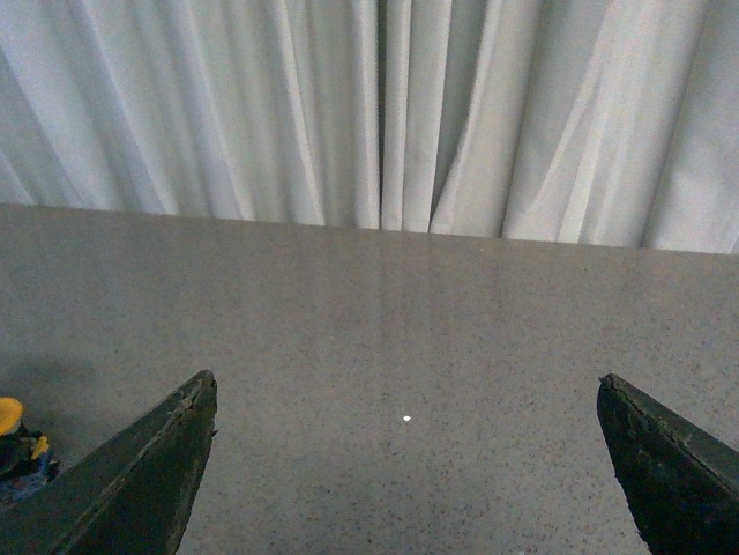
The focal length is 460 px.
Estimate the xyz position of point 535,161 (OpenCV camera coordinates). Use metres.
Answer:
(0.205, -0.151, 0.567)

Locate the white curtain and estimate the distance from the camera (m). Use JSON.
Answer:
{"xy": [381, 104], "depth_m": 0.592}

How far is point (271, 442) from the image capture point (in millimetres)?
376

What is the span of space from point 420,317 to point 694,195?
1.201 ft

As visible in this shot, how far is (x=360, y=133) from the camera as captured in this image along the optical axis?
608 mm

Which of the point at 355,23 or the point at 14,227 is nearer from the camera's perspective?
the point at 355,23

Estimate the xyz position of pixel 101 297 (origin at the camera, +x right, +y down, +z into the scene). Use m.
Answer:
(-0.332, 0.018, 0.564)

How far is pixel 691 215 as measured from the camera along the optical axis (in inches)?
22.10

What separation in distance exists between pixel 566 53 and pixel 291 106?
33.6 cm

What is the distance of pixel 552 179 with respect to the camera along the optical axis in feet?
1.866

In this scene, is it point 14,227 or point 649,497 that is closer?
point 649,497

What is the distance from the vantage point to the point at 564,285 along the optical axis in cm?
54.3

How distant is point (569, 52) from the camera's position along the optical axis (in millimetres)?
480

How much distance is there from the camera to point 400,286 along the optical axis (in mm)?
560

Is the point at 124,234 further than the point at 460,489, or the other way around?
the point at 124,234

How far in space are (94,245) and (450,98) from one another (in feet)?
1.821

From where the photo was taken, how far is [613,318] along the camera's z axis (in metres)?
0.486

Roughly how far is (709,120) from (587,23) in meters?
0.183
